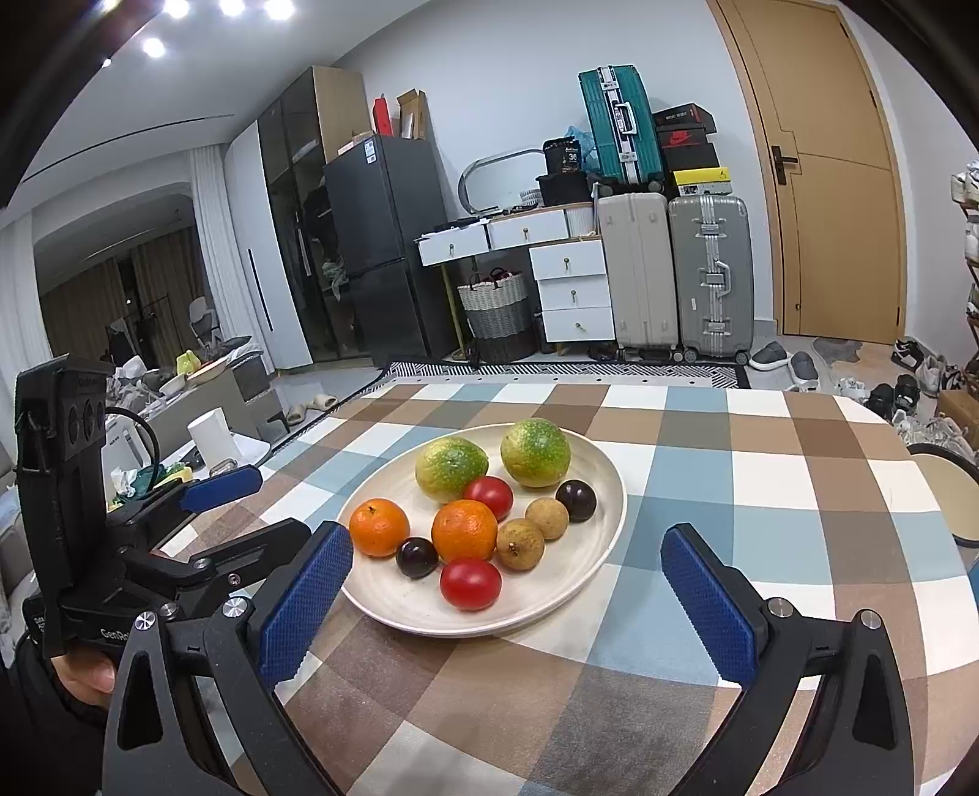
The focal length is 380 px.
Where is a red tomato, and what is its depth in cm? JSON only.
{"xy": [470, 584], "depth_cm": 19.1}
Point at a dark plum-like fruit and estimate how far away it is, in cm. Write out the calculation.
Pixel: (579, 498)
Edges: (565, 481), (590, 517)
Span in pixels = sqrt((590 - 565)^2 + (517 - 481)^2) = 44 px
Real span ≈ 2.9 cm
Depth = focal length * real span / span in pixels = 380 * 2.9 / 44 = 25.0 cm
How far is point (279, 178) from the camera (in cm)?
221.9
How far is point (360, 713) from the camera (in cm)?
14.7
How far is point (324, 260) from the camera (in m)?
2.434
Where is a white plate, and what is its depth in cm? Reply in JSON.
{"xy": [413, 606], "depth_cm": 21.0}
